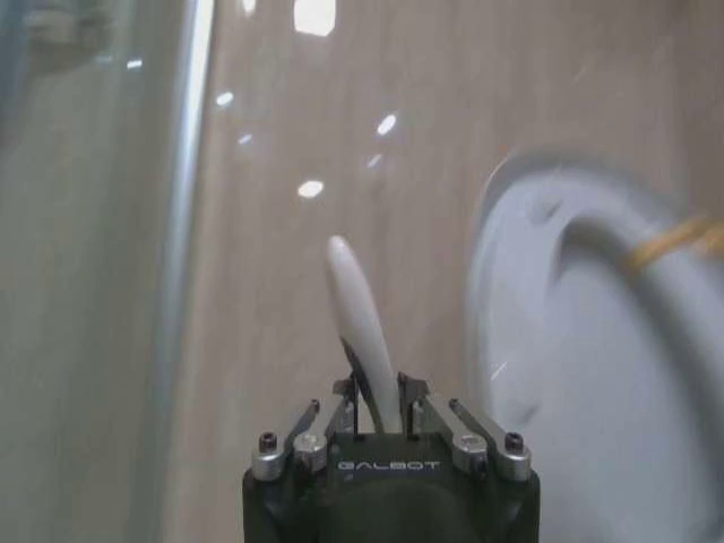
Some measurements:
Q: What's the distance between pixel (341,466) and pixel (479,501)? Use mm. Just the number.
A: 44
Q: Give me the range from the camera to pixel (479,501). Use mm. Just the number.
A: 108
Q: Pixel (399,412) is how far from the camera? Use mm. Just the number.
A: 179
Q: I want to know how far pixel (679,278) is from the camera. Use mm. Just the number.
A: 411
